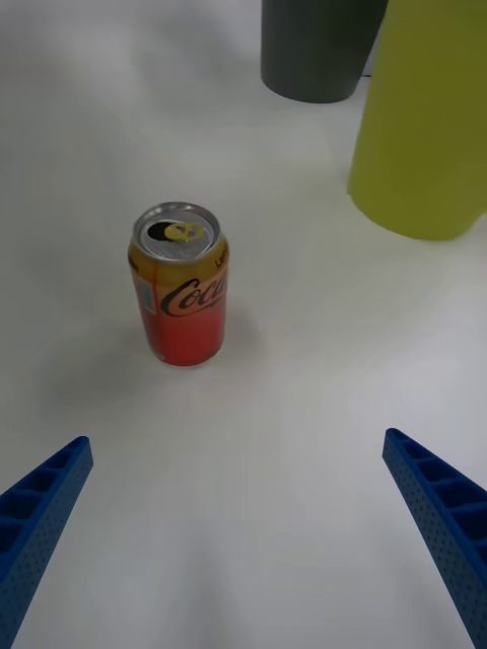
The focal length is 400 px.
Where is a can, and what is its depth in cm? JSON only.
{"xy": [178, 267], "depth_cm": 23.7}
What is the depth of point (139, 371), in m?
0.324
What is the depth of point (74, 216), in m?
0.425
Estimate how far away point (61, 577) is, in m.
0.237
